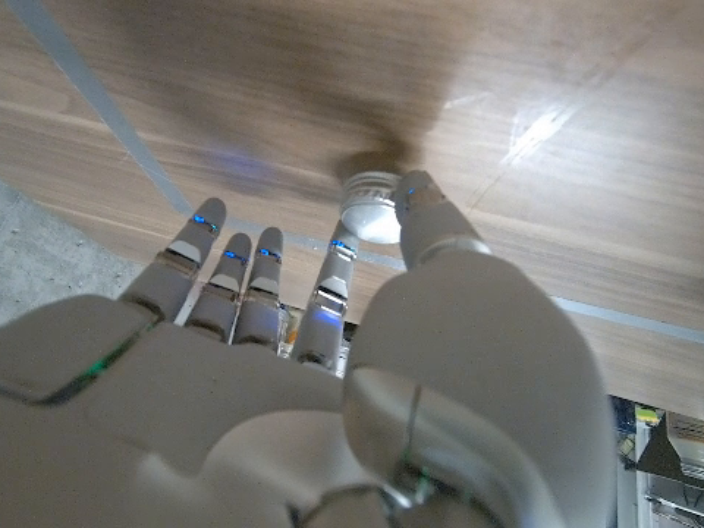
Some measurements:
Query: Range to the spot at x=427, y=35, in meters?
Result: 0.105 m, roughly.
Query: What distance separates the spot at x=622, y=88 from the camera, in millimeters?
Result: Approximately 110 mm.
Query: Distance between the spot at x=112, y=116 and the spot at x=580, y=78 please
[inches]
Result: Around 8.5 in.
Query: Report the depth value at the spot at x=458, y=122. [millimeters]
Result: Estimated at 132 mm.
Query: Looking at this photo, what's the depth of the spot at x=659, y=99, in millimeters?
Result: Estimated at 111 mm.
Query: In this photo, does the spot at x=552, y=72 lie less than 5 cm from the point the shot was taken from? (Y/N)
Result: N
